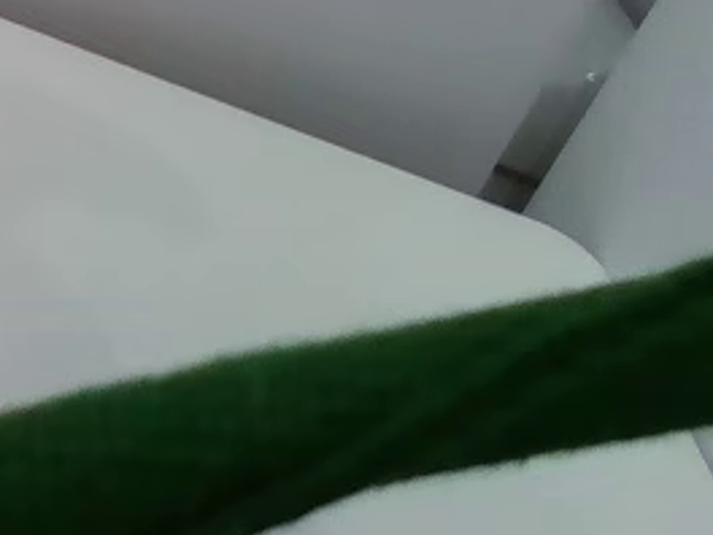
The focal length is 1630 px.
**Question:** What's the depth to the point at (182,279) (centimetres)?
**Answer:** 54.3 cm.

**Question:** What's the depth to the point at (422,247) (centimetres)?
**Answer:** 65.0 cm.

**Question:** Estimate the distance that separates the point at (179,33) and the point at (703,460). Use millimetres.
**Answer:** 289 mm.

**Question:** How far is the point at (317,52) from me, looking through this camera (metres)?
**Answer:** 0.739 m.

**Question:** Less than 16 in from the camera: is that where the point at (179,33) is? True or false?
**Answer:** False.

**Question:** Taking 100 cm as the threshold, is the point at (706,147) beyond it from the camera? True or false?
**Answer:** False.

